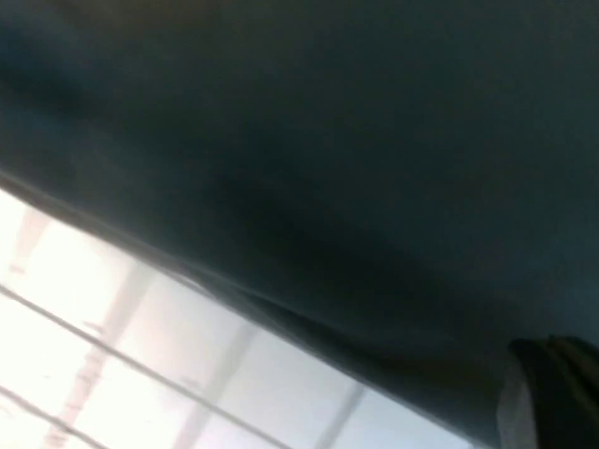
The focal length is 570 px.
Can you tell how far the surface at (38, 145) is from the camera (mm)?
Its depth is about 215 millimeters.
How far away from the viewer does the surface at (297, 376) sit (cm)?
Somewhere near 22.0 centimeters.
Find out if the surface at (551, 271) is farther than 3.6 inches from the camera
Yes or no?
yes
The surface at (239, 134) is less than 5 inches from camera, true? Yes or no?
no
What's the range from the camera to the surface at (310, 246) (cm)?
20.4 centimeters, roughly.
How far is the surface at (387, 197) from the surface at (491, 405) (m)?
Roughly 0.084 meters.
